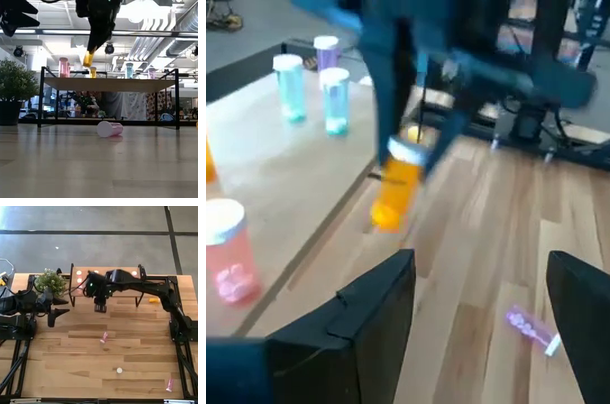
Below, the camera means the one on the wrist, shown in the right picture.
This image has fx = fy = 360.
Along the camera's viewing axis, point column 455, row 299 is 41.7 cm out.
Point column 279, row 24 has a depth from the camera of 369.8 cm.
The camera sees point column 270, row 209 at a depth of 29.9 cm.
